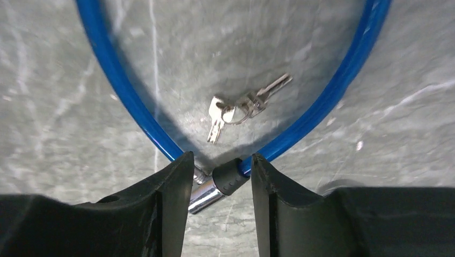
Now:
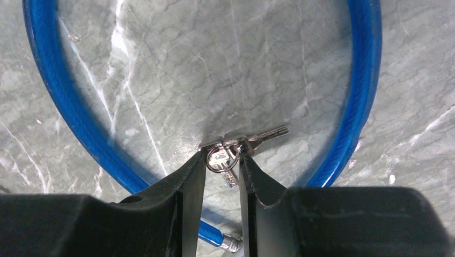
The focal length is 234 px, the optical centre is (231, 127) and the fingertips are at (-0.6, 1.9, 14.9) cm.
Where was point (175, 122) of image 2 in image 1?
[184, 33]
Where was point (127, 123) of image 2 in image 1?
[135, 20]
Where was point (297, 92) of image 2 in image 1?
[305, 33]
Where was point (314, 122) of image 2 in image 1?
[311, 68]
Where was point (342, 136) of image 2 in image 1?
[332, 89]
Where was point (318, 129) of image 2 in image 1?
[313, 77]
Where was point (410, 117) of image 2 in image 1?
[391, 87]
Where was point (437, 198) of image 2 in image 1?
[389, 174]
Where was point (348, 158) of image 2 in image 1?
[330, 114]
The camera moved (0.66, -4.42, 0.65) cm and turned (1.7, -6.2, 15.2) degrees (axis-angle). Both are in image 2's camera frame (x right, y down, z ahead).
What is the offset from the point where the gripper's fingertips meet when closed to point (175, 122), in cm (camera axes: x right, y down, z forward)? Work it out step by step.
Match in image 1: (184, 33)
Lens distortion: small
Without the rotation = (184, 33) rotated by (-1.7, 6.2, -15.2) degrees = (189, 55)
Disparity in y = 55 - 122 = -67 px
Pixels from centre = 55 - 127 = -72 px
Depth = (focal length * move down - pixels from centre * move ahead) / disparity = (234 * (-4.42) - (-72) * 0.65) / (-67) = (-1034.28 - (-46.8)) / (-67) = -987.48 / (-67) = 14.7 cm
Right of the camera = (x - centre x) * depth / focal length = (175 - 231) * 14.7 / 234 = -3.5 cm
Down from the camera = (y - centre y) * depth / focal length = (122 - 127) * 14.7 / 234 = -0.3 cm
From the fingertips = (right, down, depth) - fingertips = (-3.5, -0.3, 14.7) - (-0.6, 1.9, 14.9) = (-2.9, -2.2, -0.2) cm
Between the fingers? no
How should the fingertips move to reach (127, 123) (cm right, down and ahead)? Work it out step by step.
Match in image 1: (135, 20)
Lens distortion: small
Without the rotation = (135, 20) rotated by (-1.7, 6.2, -15.2) degrees = (142, 57)
Disparity in y = 57 - 123 = -66 px
Pixels from centre = 57 - 127 = -70 px
Depth = (focal length * move down - pixels from centre * move ahead) / disparity = (234 * (-4.42) - (-70) * 0.65) / (-66) = (-1034.28 - (-45.5)) / (-66) = -988.78 / (-66) = 15.0 cm
Right of the camera = (x - centre x) * depth / focal length = (127 - 231) * 15.0 / 234 = -6.7 cm
Down from the camera = (y - centre y) * depth / focal length = (123 - 127) * 15.0 / 234 = -0.3 cm
From the fingertips = (right, down, depth) - fingertips = (-6.7, -0.3, 15.0) - (-0.6, 1.9, 14.9) = (-6.1, -2.2, 0.1) cm
Between the fingers? no
